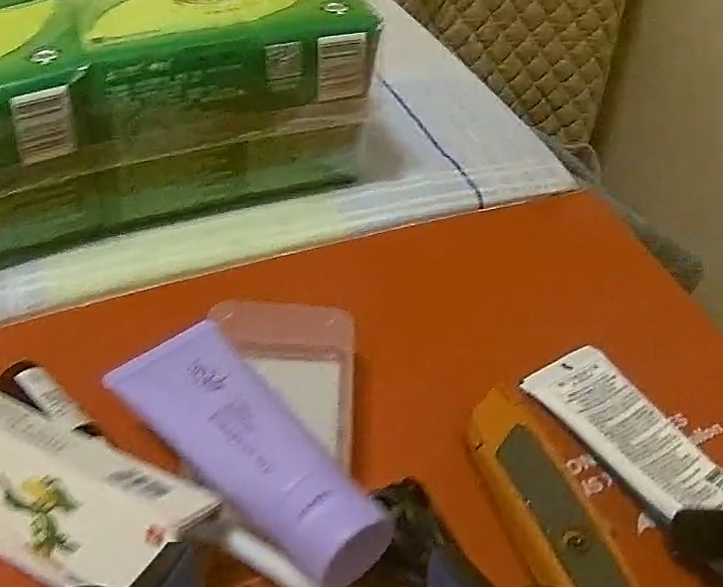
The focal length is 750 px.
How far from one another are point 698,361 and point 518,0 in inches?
22.60

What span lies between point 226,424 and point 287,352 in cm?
7.9

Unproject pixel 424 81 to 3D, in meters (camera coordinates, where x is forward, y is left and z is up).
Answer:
(0.478, -0.043, 0.141)

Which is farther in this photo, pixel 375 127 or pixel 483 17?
pixel 483 17

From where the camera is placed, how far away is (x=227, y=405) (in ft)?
0.75

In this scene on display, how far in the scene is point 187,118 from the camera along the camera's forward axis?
31.1 centimetres

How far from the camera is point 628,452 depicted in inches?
10.94

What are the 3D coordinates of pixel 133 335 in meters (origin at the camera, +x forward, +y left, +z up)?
(0.307, 0.097, -0.017)

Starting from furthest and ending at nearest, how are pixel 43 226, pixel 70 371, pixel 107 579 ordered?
pixel 43 226, pixel 70 371, pixel 107 579

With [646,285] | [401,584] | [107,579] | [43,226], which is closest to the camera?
[107,579]

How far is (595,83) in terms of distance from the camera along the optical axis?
89.4 cm

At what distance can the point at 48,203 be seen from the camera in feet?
1.01

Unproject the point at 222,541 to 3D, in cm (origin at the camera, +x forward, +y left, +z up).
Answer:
(21.7, 4.3, -7.6)

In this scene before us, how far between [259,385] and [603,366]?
161 mm

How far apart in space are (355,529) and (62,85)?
20.9cm

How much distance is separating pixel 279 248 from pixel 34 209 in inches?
4.57

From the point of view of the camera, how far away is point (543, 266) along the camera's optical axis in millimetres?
367

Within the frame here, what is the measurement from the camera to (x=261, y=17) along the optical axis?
316mm

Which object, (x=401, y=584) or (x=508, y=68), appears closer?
(x=401, y=584)

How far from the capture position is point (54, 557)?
0.20 metres

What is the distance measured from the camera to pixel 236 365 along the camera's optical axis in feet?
0.80

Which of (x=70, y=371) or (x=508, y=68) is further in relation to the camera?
(x=508, y=68)
